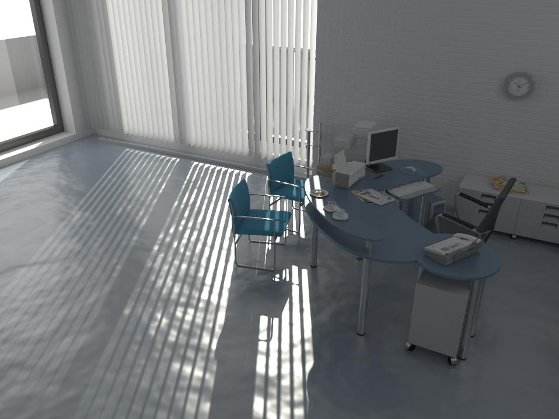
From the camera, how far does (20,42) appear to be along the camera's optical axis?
25.0 ft

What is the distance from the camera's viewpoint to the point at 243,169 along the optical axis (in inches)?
287

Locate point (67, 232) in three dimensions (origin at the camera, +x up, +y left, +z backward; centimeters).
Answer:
(-25, 231, -562)

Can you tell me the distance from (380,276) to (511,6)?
2.94 meters

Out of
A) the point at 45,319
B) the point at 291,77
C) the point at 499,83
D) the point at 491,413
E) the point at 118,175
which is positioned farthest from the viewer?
the point at 118,175

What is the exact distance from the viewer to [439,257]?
3.60 m

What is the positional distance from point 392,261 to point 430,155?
108 inches

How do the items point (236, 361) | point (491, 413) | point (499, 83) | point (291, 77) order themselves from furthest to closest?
1. point (291, 77)
2. point (499, 83)
3. point (236, 361)
4. point (491, 413)

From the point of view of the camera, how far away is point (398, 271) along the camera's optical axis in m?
4.91

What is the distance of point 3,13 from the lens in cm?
732

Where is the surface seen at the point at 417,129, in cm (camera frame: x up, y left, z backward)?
(92, -159, -599)

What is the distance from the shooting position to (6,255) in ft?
17.0

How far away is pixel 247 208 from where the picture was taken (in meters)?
5.16

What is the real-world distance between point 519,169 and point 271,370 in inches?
144

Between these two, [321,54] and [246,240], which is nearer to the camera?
[246,240]

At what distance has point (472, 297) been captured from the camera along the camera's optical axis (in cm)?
360

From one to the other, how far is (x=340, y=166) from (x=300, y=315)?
4.86ft

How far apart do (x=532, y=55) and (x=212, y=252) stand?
3.75 meters

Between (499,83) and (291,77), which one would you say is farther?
(291,77)

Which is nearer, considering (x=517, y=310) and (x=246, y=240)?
(x=517, y=310)

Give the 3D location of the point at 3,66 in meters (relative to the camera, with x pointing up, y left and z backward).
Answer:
(2.07, 3.99, -7.47)

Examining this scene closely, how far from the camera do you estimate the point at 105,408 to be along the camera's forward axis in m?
3.40

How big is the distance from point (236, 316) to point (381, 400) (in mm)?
1392
